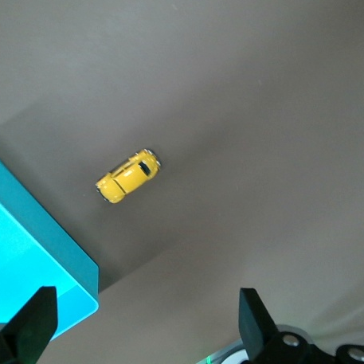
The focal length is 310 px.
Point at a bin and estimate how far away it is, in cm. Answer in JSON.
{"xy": [59, 235], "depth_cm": 51.0}
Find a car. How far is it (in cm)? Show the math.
Location: (129, 177)
Opposite edges: (102, 195), (156, 157)
Apparent span = √((156 − 102)² + (195 − 157)²) = 66 px
Actual span ≈ 10.7 cm
Depth = focal length × actual span / apparent span = 310 × 10.7 / 66 = 50.3 cm
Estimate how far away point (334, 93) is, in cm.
51.9
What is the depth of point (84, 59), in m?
0.461
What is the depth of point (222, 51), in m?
0.479
